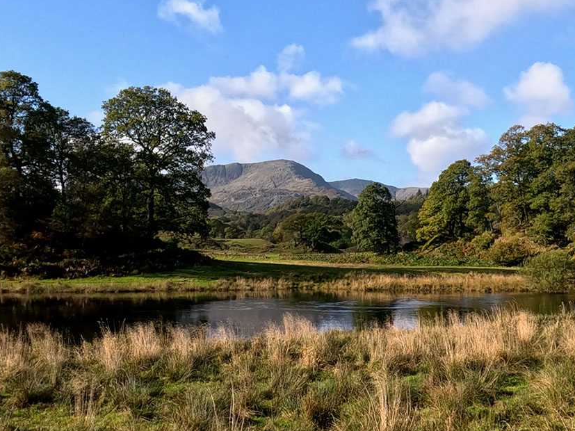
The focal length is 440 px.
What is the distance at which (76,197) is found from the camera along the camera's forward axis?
33257 mm

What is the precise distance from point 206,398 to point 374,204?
60.4 metres

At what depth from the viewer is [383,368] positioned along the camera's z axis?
8.54 metres

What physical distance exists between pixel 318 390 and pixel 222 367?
9.98ft

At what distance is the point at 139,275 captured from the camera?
32.8 metres

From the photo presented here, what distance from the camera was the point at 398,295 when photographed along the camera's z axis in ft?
104

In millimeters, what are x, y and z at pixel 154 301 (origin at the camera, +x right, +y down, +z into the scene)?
(-7870, 5082, 25986)

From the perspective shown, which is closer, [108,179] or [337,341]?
[337,341]

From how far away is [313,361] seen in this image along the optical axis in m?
9.65

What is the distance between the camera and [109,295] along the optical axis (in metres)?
27.8

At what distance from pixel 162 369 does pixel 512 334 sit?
862 centimetres

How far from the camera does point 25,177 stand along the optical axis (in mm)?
32425

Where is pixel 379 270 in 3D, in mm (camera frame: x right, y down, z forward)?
(9158, 5481, 44121)

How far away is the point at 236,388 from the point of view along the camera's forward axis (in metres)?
7.69

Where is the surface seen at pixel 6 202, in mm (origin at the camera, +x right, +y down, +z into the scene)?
(-19560, -894, 30188)

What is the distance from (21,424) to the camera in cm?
612

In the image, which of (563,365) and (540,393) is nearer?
(540,393)

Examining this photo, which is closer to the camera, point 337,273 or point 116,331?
point 116,331

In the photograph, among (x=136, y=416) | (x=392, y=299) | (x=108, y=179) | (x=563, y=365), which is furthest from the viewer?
(x=108, y=179)

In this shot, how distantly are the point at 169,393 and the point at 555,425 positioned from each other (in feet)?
19.1

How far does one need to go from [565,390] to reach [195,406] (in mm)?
5797

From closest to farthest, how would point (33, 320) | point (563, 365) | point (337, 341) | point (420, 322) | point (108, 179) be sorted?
point (563, 365), point (337, 341), point (420, 322), point (33, 320), point (108, 179)

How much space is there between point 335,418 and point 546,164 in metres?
63.0
